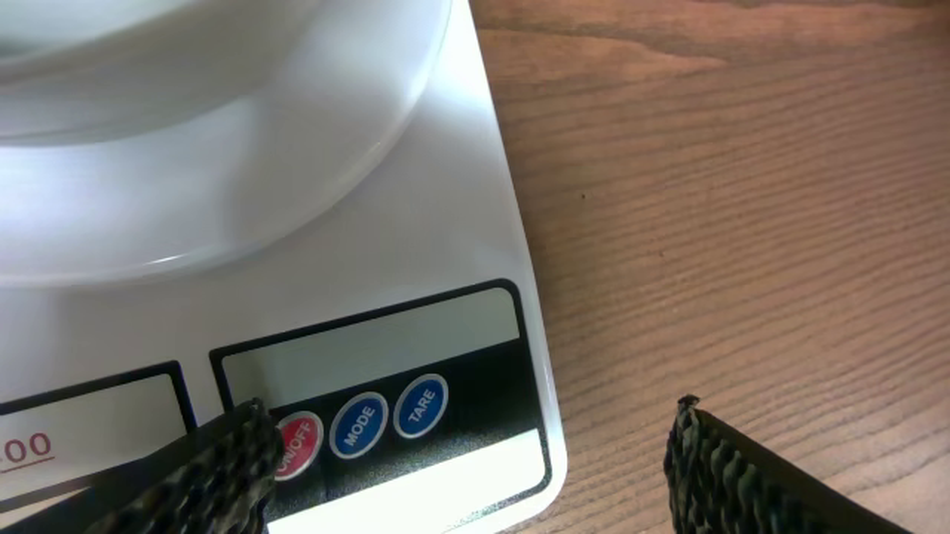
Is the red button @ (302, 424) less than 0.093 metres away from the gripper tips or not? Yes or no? yes
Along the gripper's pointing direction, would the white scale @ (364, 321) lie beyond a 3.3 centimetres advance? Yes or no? no
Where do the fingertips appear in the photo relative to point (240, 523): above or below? above
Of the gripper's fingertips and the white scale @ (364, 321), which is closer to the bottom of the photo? the gripper's fingertips
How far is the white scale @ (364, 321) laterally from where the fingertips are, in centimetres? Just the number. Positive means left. 2.4
